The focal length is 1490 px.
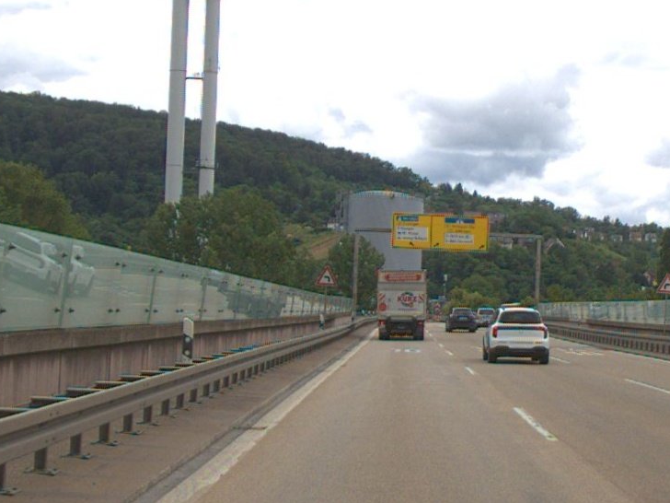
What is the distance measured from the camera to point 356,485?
13.3 metres

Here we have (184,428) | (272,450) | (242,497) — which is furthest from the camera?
(184,428)

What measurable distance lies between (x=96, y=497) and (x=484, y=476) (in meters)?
4.10

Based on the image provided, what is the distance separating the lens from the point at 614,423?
20950 millimetres

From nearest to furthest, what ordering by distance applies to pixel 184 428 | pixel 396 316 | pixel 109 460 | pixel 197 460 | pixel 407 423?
pixel 109 460, pixel 197 460, pixel 184 428, pixel 407 423, pixel 396 316

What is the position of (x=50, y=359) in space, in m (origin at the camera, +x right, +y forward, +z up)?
(-3.14, 16.71, -1.15)

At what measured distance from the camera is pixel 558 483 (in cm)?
1349

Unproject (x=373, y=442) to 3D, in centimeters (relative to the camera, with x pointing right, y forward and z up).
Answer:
(46, 1751, -215)

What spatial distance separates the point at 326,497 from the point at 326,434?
6.41 m

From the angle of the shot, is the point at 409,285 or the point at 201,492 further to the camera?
the point at 409,285

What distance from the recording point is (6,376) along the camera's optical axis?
14.9 meters

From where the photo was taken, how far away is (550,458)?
1583cm

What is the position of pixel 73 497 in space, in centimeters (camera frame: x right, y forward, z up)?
(-201, 1157, -181)

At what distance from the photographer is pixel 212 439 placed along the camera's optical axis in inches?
677

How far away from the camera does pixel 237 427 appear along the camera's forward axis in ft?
62.0

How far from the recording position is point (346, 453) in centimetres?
1620

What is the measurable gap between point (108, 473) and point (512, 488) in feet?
11.7

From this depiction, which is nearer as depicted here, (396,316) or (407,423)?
(407,423)

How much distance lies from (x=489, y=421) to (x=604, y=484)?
792 cm

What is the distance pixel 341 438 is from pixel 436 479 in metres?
4.49

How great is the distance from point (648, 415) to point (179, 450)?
10196 mm

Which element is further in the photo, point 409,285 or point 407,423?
point 409,285

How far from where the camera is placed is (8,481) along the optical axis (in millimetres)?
11318
